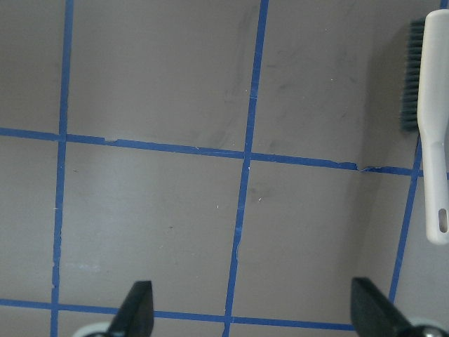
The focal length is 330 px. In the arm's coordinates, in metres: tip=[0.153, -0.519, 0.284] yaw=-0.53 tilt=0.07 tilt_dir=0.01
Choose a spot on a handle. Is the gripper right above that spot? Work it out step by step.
Handle: pixel (433, 158)
Where the gripper would land: (225, 197)
Offset right in the image ≈ 0.249 m
Offset up in the image ≈ 0.048 m
Image right, in the arm's axes = (cos(yaw), sin(yaw)) = (cos(-0.53), sin(-0.53)) = (0.863, -0.506)
Image up, in the arm's axes = (-sin(yaw), cos(yaw)) = (0.506, 0.863)
Move = offset right * image right + offset up * image up = 0.249 * (0.863, -0.506) + 0.048 * (0.506, 0.863) = (0.239, -0.085) m
Target = tip + move = (0.153, -0.519) + (0.239, -0.085) = (0.392, -0.604) m
Length of the move = sqrt(0.239^2 + (-0.085)^2) = 0.254 m
Lined up (within 0.02 m)? 0.254 >= 0.02, so no
